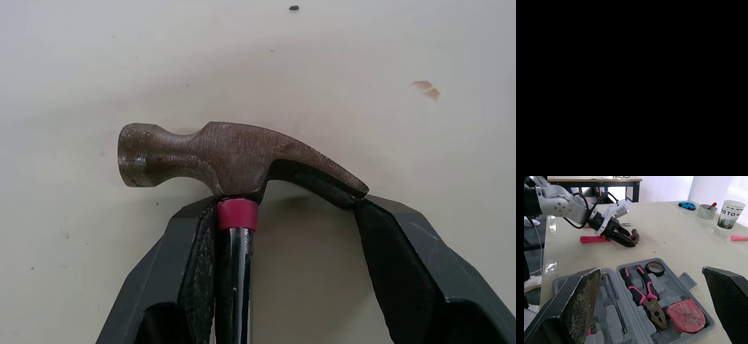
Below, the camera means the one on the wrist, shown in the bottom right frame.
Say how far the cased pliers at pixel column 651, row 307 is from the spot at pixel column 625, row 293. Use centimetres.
Straight line: 5.6 cm.

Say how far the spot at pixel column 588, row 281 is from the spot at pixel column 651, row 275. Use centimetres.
Straight line: 24.7 cm.

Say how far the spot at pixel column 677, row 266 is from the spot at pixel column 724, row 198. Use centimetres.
Straight line: 54.2 cm.

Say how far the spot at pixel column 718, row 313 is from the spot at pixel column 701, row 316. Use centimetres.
Straight line: 18.6 cm.

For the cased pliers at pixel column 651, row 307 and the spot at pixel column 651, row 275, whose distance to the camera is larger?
the spot at pixel column 651, row 275

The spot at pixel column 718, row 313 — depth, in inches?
Around 3.2 in.

